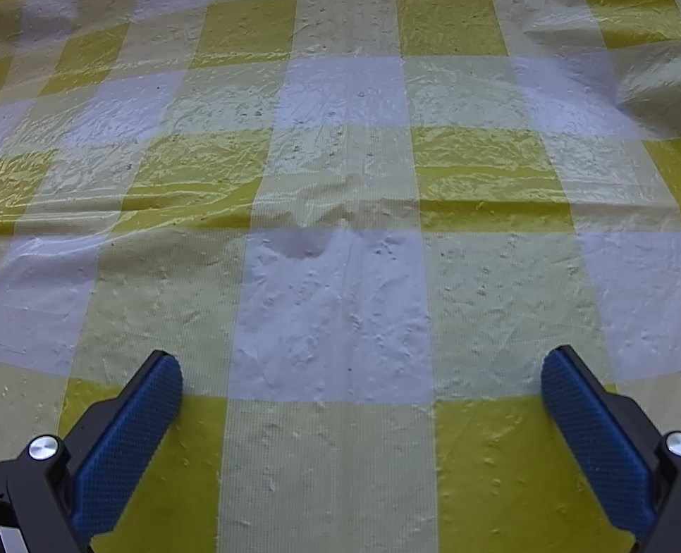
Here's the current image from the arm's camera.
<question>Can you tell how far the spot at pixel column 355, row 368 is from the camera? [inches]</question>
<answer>~4.7 in</answer>
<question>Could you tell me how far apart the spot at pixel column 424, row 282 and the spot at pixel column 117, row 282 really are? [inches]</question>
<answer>~4.1 in</answer>
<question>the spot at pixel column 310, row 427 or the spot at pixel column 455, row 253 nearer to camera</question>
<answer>the spot at pixel column 310, row 427</answer>
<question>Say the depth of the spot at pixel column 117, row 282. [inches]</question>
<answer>~5.5 in</answer>
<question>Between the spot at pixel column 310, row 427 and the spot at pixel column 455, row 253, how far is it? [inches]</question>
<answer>~2.8 in</answer>
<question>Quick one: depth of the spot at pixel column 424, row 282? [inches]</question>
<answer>~5.2 in</answer>
